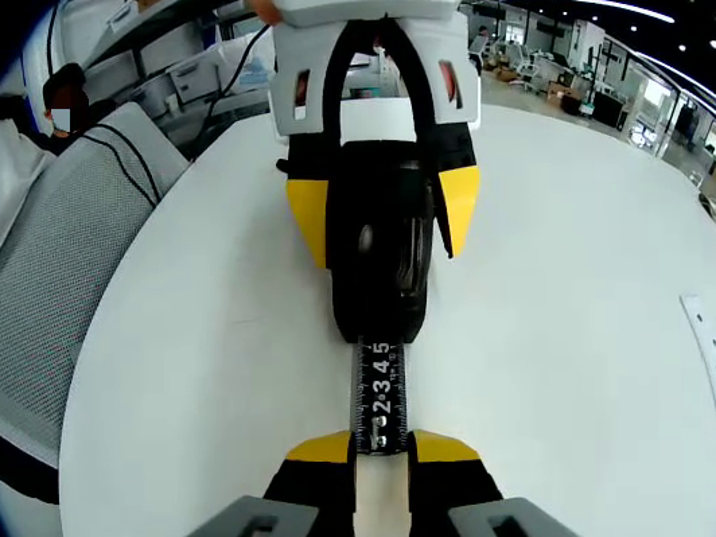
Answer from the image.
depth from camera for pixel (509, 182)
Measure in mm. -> Roughly 245 mm from the viewpoint.
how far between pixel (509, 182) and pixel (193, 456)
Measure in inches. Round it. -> I'd say 13 in.
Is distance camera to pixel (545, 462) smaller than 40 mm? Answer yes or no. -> no
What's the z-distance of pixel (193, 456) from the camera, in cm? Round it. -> 11 cm, roughly.
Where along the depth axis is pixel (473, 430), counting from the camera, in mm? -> 112 mm, roughly.
